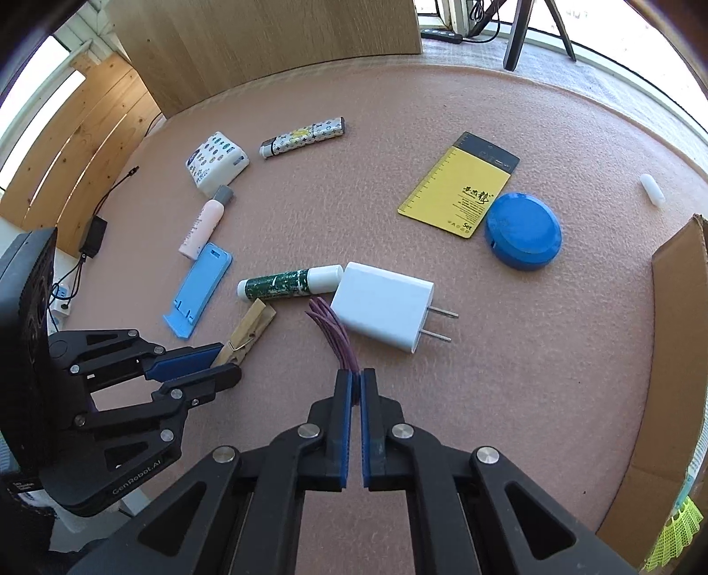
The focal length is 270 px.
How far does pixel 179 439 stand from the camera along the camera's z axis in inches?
4.03

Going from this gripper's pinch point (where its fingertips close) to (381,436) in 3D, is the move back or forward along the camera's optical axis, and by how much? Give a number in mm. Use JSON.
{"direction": "back", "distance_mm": 51}

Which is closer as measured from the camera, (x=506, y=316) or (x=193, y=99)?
(x=506, y=316)

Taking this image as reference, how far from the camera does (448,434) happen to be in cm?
12.6

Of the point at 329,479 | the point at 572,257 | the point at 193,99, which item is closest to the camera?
the point at 329,479

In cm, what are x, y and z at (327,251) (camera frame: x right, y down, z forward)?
(-1.8, -3.6, 17.3)

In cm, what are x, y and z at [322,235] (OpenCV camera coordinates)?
(-2.2, -4.9, 17.7)

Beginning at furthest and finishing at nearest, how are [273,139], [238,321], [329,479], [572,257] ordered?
[273,139] > [238,321] > [572,257] > [329,479]

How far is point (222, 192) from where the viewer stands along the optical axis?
0.203 m

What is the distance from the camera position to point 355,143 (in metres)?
0.195

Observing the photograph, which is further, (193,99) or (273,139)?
(193,99)

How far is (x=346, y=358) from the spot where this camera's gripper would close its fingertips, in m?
0.017

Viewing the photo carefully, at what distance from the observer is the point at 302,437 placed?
3.06 inches

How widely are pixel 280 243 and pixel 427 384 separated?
5.25 inches

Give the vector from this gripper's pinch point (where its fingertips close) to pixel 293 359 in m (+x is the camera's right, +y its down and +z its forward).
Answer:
(-0.038, -0.005, 0.030)

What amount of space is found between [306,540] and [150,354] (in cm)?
15.3

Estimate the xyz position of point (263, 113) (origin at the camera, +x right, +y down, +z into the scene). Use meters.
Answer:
(-0.111, -0.234, 0.253)

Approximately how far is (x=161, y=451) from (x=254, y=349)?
0.092 meters

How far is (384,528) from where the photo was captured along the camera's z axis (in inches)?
4.64

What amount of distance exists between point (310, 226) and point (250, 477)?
0.158m

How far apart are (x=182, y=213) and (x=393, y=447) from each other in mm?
291

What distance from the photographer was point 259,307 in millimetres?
162

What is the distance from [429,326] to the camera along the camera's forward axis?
144mm

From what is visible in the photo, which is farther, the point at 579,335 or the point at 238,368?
the point at 238,368

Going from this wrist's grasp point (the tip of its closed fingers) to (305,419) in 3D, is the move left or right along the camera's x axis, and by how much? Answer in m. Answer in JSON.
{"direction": "left", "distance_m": 0.030}

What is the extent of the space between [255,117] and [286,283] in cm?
25.0

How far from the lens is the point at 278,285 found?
0.159 m
